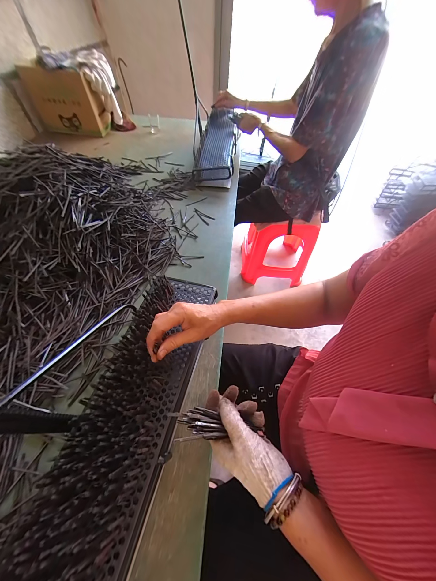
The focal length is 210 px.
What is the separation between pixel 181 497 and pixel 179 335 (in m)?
0.264

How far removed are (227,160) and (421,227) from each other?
801 millimetres

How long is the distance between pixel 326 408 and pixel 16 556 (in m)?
0.373

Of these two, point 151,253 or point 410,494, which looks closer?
point 410,494

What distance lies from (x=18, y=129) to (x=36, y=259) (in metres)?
1.074

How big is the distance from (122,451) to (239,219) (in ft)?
3.004

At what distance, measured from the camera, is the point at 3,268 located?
458 millimetres

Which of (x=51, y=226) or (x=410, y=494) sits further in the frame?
(x=51, y=226)

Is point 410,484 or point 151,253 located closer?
point 410,484

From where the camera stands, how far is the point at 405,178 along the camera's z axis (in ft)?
6.088

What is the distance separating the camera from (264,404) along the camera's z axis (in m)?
0.440

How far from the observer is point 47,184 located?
0.495 meters

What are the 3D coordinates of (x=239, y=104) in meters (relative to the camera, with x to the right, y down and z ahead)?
(0.112, -0.963, 1.062)

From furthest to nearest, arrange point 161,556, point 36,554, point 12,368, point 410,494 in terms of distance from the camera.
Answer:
1. point 12,368
2. point 161,556
3. point 36,554
4. point 410,494

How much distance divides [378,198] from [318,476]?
264.3 cm

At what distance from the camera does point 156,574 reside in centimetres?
28.7

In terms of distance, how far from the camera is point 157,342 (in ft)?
0.938

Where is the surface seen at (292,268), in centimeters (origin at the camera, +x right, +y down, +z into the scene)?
(45.5, -13.4, 125.4)

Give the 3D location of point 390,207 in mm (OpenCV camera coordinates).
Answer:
(1645, -788, 1954)

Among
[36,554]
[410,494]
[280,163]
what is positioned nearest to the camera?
[410,494]

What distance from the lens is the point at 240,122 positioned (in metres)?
0.923

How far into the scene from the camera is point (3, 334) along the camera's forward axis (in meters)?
0.441

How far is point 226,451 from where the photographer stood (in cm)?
27.2
